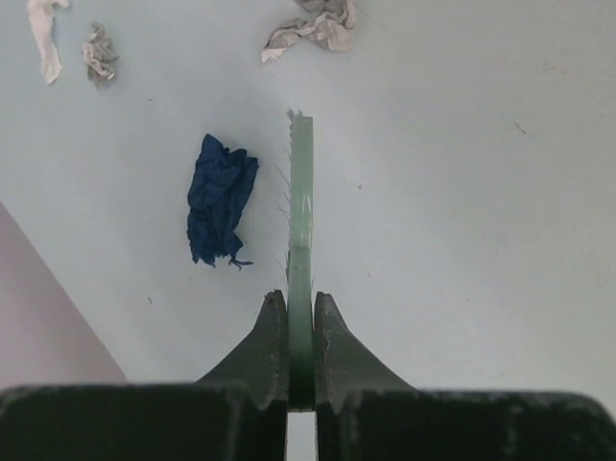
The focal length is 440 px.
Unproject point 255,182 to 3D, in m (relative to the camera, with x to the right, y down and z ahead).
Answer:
(-0.045, -0.041, 0.381)

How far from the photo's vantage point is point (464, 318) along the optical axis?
334mm

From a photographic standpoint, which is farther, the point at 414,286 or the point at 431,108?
the point at 414,286

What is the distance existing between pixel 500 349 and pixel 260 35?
11.94 inches

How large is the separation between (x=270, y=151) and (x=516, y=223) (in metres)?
0.20

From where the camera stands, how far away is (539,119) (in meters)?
0.28

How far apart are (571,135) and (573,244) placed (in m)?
0.07

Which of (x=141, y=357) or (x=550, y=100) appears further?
(x=141, y=357)

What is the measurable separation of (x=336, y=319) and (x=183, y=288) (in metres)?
0.35

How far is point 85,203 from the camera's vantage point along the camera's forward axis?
470 mm

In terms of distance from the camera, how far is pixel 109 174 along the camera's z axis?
447 millimetres

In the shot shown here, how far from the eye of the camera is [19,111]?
47.8cm

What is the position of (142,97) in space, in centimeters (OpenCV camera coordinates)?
(-15.2, -12.2, 40.8)

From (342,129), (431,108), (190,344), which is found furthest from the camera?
(190,344)

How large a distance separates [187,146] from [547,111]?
11.30 inches

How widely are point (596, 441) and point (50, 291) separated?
63.1 cm

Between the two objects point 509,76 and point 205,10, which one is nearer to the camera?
point 509,76

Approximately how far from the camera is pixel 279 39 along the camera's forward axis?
339 mm

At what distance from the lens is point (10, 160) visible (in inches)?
19.84

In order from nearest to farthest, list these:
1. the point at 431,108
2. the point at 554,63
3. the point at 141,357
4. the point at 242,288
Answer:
the point at 554,63 → the point at 431,108 → the point at 242,288 → the point at 141,357

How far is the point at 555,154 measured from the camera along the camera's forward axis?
11.23 inches

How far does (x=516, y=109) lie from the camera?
0.945 feet

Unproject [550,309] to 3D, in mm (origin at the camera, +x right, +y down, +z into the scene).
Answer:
(170, 56, 308)
